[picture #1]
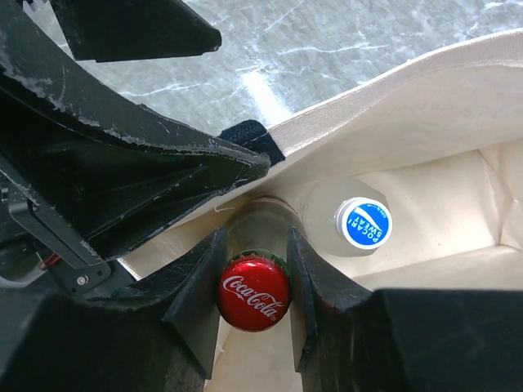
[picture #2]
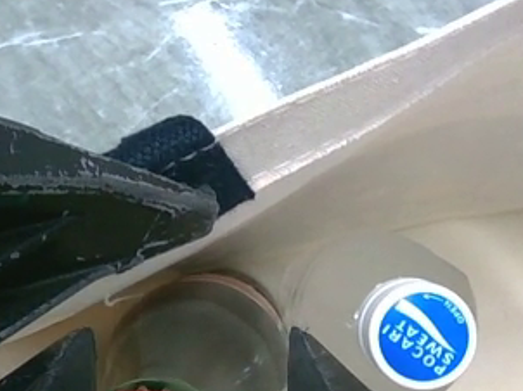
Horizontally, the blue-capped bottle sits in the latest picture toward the right.
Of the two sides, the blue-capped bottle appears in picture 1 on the right.
